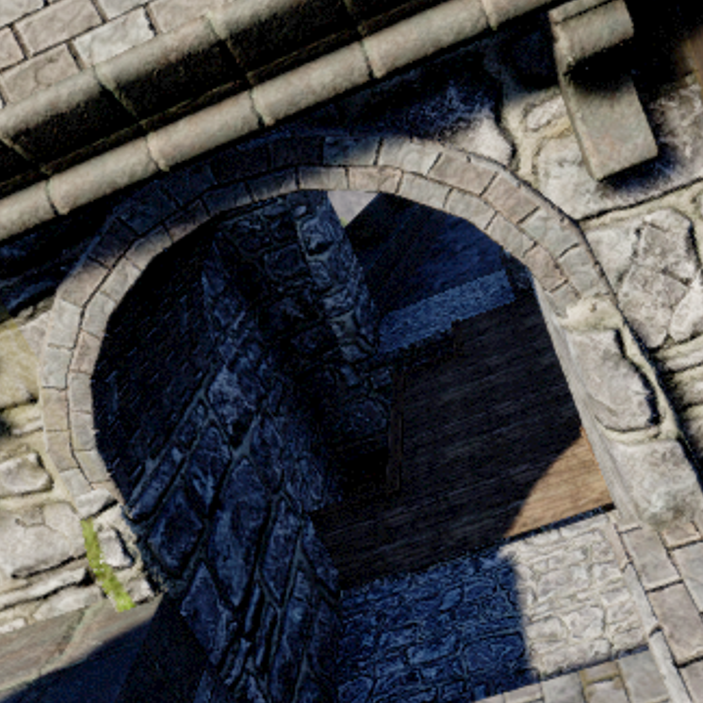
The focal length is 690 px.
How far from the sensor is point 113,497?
437 cm

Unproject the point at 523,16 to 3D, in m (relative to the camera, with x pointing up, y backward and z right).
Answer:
(1.44, -2.81, 0.74)

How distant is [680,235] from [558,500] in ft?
13.4

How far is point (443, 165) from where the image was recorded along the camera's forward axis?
3.39m

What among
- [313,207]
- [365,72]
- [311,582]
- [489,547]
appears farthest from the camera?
[489,547]

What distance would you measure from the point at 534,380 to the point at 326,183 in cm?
649

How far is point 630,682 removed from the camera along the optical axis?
4.45 m

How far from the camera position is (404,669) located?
19.8 ft

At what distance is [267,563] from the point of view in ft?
19.2

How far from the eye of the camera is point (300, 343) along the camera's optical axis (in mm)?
12704

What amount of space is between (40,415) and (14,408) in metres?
0.15

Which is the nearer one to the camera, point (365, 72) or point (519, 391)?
point (365, 72)

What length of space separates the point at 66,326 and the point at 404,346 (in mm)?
8971

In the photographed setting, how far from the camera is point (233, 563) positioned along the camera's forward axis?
5.33 metres

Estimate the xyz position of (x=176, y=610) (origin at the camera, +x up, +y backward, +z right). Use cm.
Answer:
(-158, -457, -105)

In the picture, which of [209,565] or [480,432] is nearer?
[209,565]

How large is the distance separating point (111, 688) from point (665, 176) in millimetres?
3917

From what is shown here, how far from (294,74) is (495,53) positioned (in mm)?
1000

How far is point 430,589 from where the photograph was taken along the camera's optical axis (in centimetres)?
674

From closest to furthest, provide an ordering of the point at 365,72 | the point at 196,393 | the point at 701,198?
the point at 365,72 < the point at 701,198 < the point at 196,393

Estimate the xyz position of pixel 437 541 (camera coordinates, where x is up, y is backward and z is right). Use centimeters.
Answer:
(-192, -728, 92)

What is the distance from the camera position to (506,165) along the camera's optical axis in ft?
11.2

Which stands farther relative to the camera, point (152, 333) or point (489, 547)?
point (489, 547)
